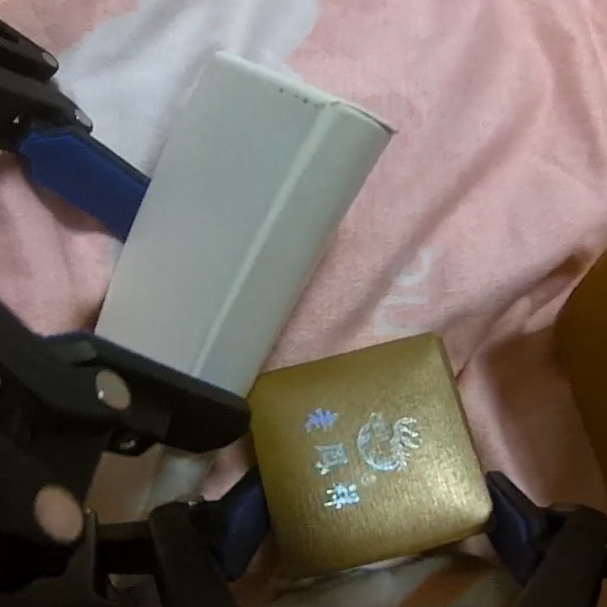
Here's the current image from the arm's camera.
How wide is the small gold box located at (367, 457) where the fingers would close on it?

About 4.9 cm across.

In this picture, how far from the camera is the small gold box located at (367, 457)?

11.8 cm, roughly.

